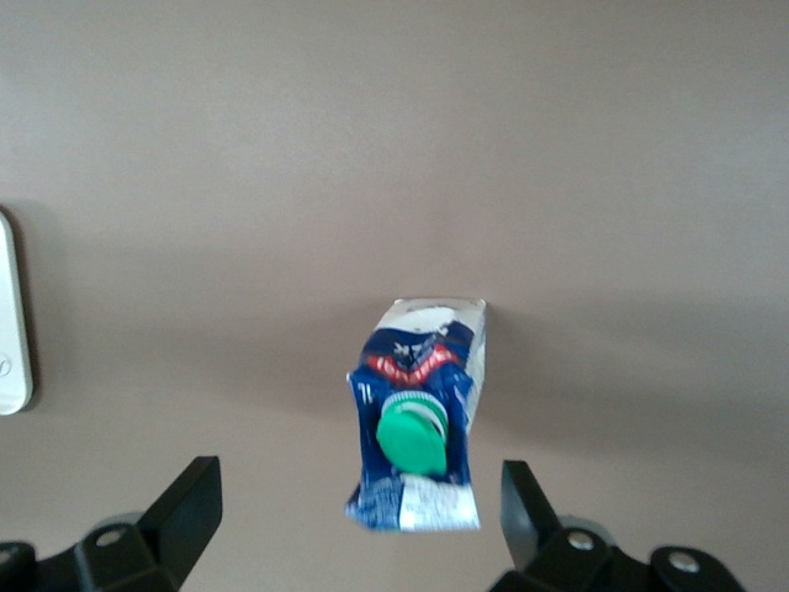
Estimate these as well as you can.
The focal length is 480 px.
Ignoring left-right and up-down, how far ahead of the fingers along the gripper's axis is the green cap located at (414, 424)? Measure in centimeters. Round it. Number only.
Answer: 4
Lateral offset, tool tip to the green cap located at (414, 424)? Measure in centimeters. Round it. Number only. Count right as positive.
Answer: 2
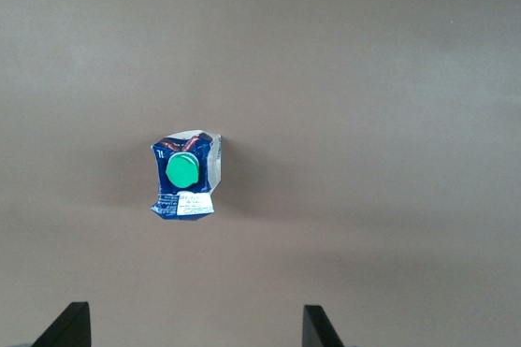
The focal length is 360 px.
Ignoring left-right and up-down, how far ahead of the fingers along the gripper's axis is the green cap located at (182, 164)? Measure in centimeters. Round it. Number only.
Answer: 19
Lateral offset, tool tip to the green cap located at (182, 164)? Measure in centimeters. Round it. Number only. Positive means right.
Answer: -3
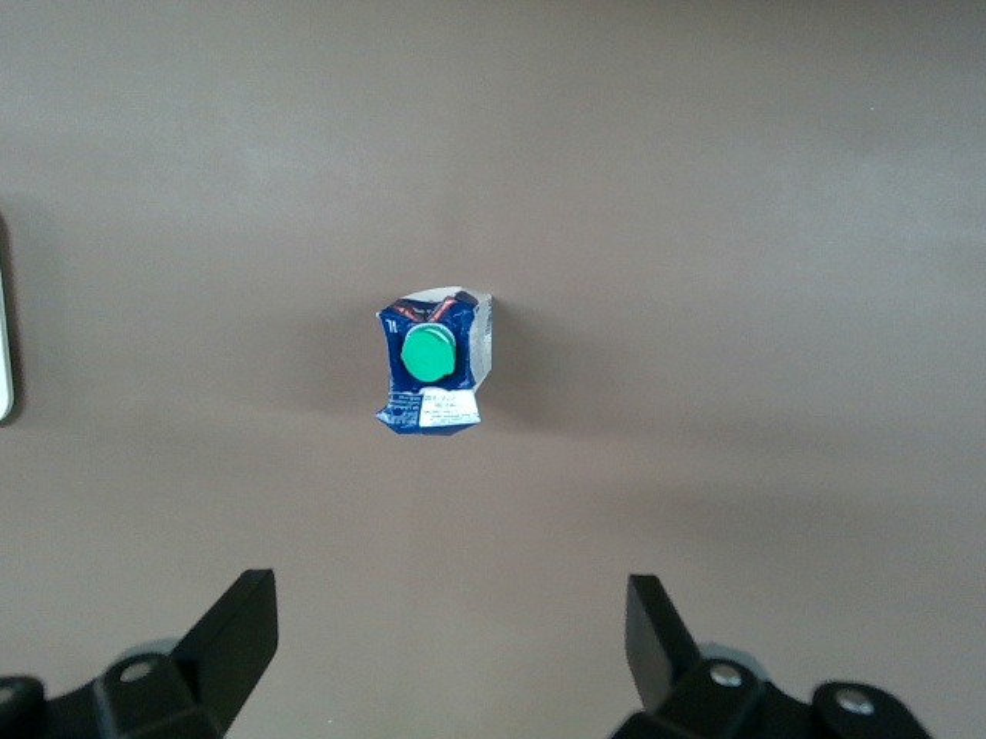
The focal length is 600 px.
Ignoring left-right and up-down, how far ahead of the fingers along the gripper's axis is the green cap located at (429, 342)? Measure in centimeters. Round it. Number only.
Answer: 19
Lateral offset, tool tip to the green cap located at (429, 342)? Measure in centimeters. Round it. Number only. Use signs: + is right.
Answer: -3
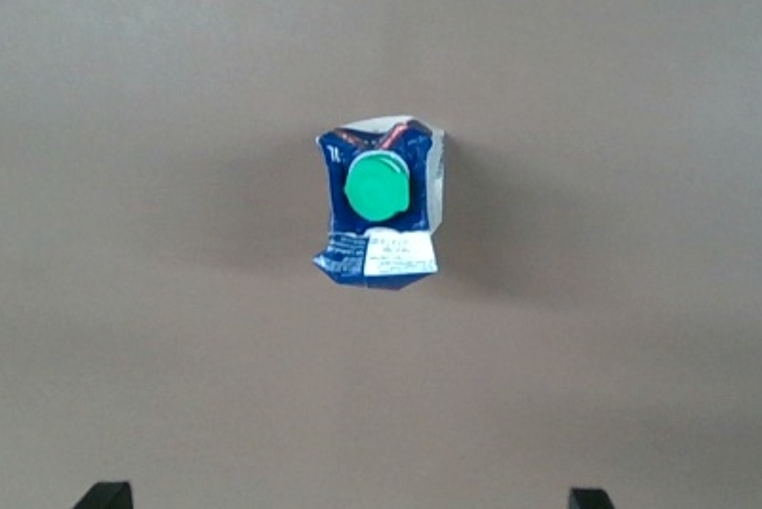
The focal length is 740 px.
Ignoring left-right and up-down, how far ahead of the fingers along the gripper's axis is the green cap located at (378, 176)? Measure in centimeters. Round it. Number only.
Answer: 20
